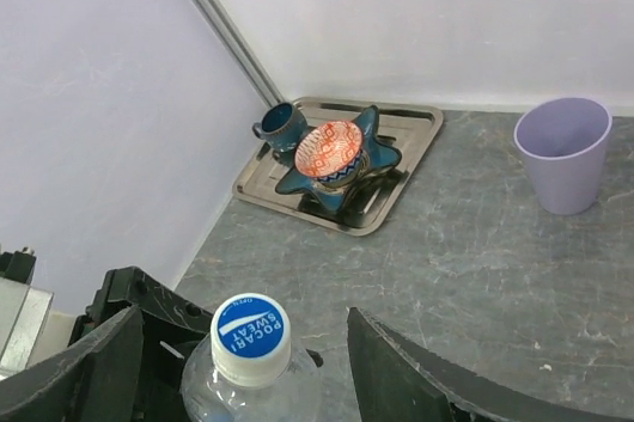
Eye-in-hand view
Prompt: Trimming the image from the bottom edge upward, which of the white cap at (249, 324) or the lilac cup stays visible longer?
Response: The lilac cup

Prompt: If you resized a life-size image of the white cap at (249, 324) to match the actual dimensions of the lilac cup, would you be enlarging it?
Response: Yes

Prompt: Splitting the image down the middle, would the left piece hold less or more of the lilac cup than the right piece?
Response: Less

Prompt: If this photo were placed immediately to the right of another photo, would the lilac cup be closer to the join than to this photo's outer edge?
Response: No

Prompt: Would a line sliding down from the top of the photo reach the white cap at (249, 324) before the lilac cup?
Response: No

Prompt: If a photographer sorted just the lilac cup and the bottle at (249, 380) into near and far layers, would the lilac cup go in the background or the foreground?
Response: The background

